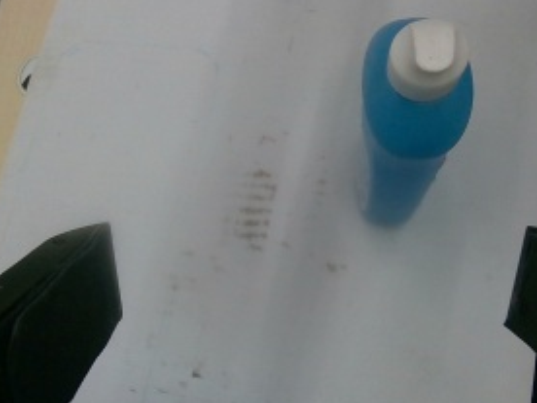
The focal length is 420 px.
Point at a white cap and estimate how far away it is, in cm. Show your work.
Pixel: (429, 45)
Edge pixels: (428, 20), (428, 100)
Size in pixels = 100 - 20 = 80 px
Actual size ≈ 3.2 cm
Distance = focal length * actual size / size in pixels = 420 * 3.2 / 80 = 16.8 cm
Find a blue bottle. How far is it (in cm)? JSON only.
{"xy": [417, 80], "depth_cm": 17.7}
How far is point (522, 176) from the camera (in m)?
0.345
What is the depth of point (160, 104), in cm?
40.8
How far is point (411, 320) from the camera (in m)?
0.335
